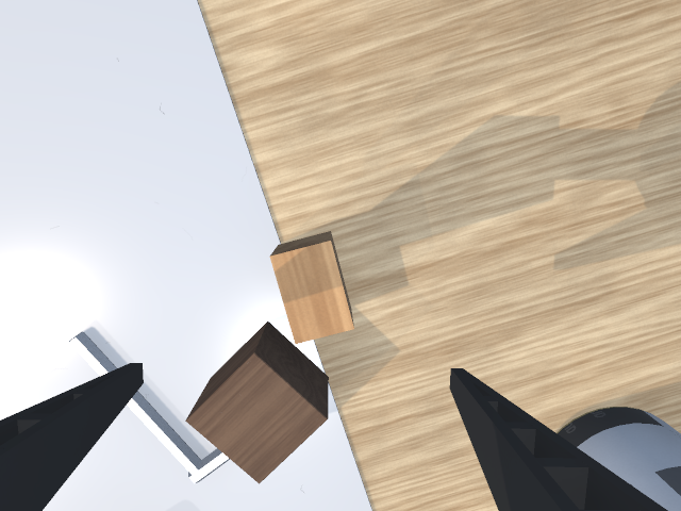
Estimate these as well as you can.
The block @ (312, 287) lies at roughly 18.2 centimeters from the camera.
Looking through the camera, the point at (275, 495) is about 23.0 centimeters away.
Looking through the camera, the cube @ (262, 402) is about 18.0 centimeters away.
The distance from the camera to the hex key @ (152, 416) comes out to 21.5 centimeters.
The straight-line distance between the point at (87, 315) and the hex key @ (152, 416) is 5.5 centimeters.
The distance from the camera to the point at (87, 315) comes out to 21.3 centimeters.
